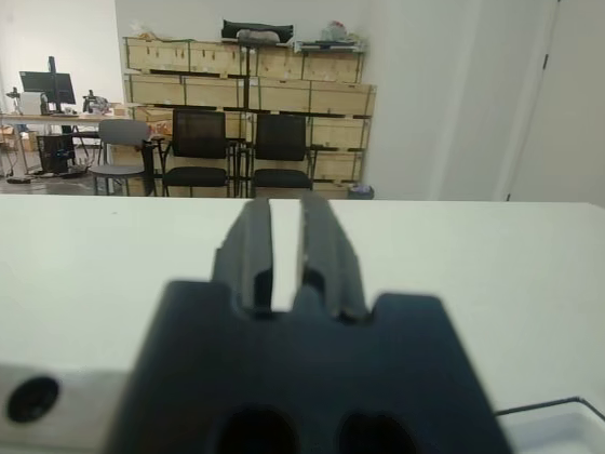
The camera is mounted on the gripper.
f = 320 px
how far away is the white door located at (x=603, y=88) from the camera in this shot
From the lens, the white door located at (x=603, y=88) is about 213.0 cm away.
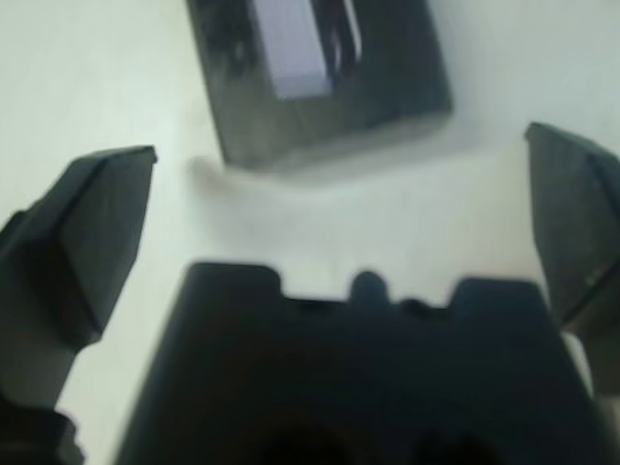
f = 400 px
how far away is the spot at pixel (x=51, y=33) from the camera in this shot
From the lens, the spot at pixel (x=51, y=33) is about 12.2 cm away.
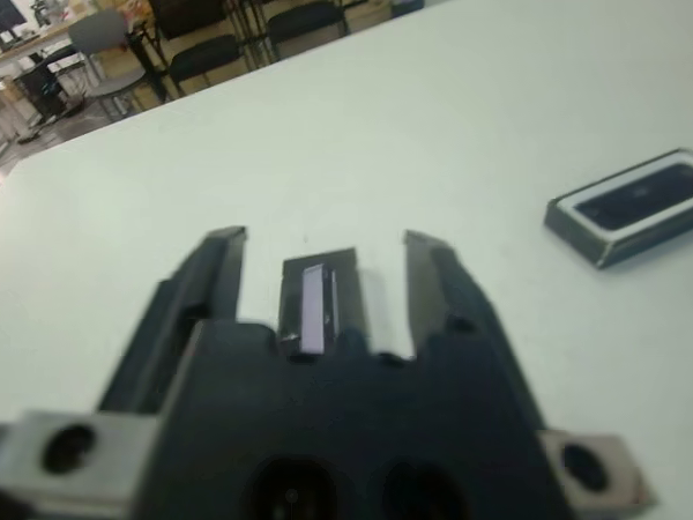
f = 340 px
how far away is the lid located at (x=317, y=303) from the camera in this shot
From the lens, the lid located at (x=317, y=303) is about 20.8 cm away.
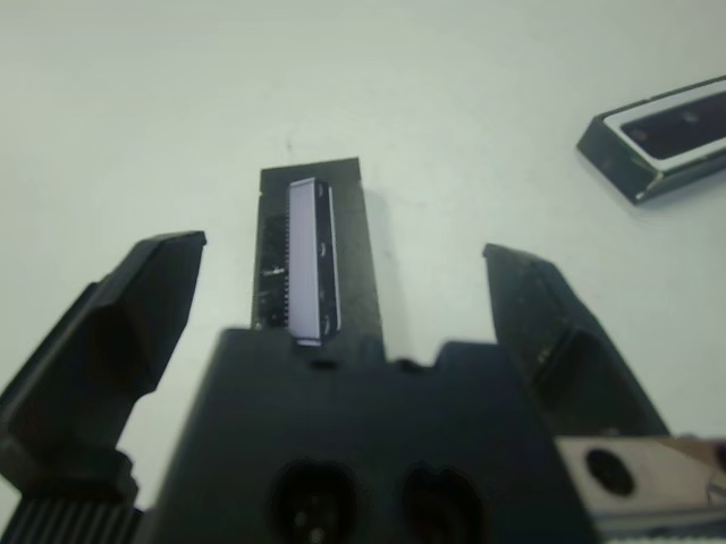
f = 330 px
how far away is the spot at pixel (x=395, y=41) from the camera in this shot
From the lens, the spot at pixel (x=395, y=41) is about 26.2 cm away.
